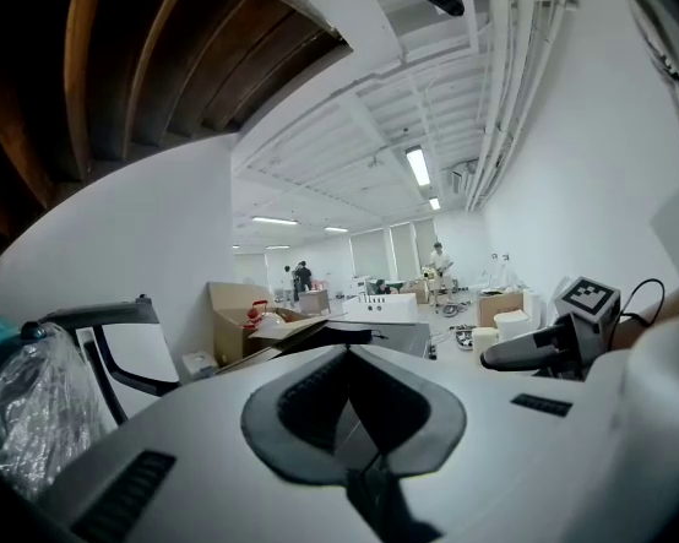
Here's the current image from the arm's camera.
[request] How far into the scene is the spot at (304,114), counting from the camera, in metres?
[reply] 1.176 m.
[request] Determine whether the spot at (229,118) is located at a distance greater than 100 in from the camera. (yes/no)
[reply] No.
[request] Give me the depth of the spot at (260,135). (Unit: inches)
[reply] 51.9 in.
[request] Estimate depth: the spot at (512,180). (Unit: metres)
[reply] 2.031 m.
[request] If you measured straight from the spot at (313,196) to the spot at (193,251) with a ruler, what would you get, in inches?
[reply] 101.5 in.
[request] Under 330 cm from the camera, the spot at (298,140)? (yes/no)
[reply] Yes.
